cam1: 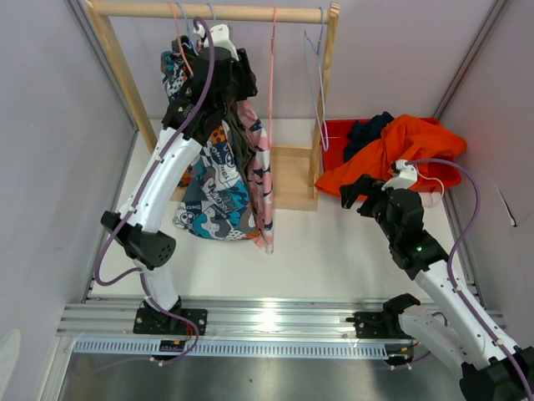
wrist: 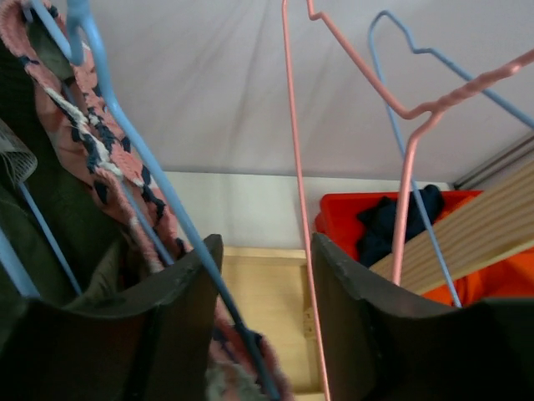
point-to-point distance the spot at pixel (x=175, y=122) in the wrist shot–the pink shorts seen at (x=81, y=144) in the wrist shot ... 308 millimeters
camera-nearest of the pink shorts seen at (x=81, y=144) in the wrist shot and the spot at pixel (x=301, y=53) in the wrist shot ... the pink shorts seen at (x=81, y=144) in the wrist shot
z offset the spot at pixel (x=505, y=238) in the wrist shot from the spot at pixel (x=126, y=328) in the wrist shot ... 174 millimeters
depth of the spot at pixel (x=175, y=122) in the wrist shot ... 513 millimeters
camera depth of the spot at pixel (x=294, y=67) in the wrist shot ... 445 millimeters
